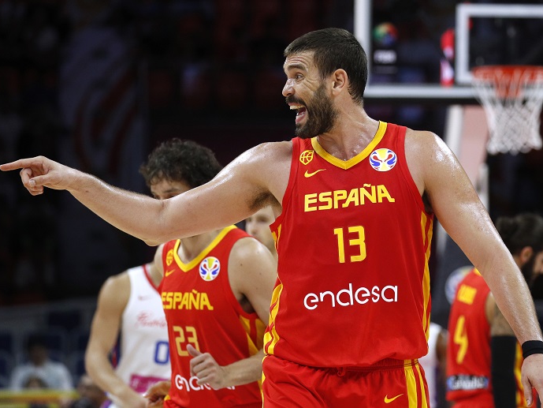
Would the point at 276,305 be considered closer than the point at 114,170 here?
Yes

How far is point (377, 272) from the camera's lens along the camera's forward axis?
6.83m

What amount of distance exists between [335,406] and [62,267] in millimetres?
26056

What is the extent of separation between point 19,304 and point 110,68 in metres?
5.33

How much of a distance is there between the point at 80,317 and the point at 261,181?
2154 centimetres

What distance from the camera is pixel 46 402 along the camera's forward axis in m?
20.4

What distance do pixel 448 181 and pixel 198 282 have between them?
92.7 inches

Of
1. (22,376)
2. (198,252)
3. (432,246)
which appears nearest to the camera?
(198,252)

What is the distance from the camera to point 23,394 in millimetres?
20176

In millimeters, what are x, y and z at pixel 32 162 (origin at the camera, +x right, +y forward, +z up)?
(-898, 6806, 157)

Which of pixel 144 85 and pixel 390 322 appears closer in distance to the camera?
pixel 390 322

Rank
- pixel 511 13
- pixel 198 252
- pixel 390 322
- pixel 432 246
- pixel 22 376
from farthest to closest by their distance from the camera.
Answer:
pixel 432 246, pixel 22 376, pixel 511 13, pixel 198 252, pixel 390 322

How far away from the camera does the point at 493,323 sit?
10592 millimetres

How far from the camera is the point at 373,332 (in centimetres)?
680

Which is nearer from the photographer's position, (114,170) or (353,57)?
(353,57)

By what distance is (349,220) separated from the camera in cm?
685

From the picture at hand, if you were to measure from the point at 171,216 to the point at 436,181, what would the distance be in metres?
1.10

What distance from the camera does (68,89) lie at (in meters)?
33.9

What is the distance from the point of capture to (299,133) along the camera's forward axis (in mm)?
7144

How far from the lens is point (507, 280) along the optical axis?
6659mm

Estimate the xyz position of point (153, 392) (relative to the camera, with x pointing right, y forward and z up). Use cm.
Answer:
(-62, 947, -99)

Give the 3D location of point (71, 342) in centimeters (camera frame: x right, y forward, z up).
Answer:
(-302, 2730, -208)

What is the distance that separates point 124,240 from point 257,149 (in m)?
25.3
